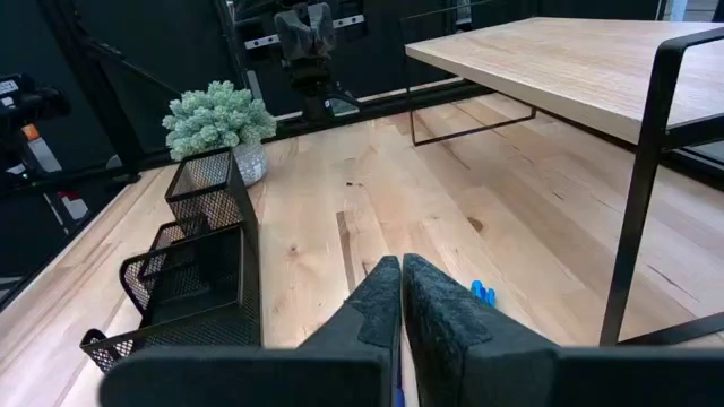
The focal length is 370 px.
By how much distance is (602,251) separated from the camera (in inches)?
11.88

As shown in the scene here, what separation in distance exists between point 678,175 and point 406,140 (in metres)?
0.35

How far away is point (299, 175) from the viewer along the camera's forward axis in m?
0.55

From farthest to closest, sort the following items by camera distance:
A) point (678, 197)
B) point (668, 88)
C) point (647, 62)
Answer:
point (678, 197) → point (647, 62) → point (668, 88)

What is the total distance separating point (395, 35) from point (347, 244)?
1.28 meters

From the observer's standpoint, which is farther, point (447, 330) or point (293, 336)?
point (293, 336)

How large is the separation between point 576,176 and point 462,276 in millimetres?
208

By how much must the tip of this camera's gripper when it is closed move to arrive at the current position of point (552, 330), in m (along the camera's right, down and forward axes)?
(0.118, 0.067, 0.137)

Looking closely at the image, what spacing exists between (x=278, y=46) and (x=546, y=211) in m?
0.41

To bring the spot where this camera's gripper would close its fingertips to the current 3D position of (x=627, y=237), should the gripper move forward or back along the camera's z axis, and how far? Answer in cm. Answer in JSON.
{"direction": "forward", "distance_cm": 7.8}

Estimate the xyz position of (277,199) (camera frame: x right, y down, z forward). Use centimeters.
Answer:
(-11.5, -0.7, 49.3)

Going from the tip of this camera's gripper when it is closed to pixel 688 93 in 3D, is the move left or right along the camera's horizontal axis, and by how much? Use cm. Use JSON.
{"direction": "right", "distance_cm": 14.5}

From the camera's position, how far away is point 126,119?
26.40 inches

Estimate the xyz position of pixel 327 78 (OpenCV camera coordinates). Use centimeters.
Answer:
(-6.8, -23.9, 69.1)

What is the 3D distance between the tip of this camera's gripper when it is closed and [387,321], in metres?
0.04

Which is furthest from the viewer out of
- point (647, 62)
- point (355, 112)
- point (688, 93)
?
point (355, 112)

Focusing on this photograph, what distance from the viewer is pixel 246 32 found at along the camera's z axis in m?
0.50

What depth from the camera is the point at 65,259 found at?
18.36 inches

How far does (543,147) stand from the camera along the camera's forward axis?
19.14 inches

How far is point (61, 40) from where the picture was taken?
583mm

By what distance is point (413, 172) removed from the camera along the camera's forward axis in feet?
1.61

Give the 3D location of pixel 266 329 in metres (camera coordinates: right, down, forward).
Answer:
(-0.078, 0.100, 0.293)

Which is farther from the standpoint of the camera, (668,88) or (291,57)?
(291,57)

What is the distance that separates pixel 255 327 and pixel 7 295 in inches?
13.70

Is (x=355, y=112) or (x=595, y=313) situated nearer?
(x=595, y=313)

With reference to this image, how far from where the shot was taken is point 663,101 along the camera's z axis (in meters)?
0.15

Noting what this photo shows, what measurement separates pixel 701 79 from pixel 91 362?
0.45 m
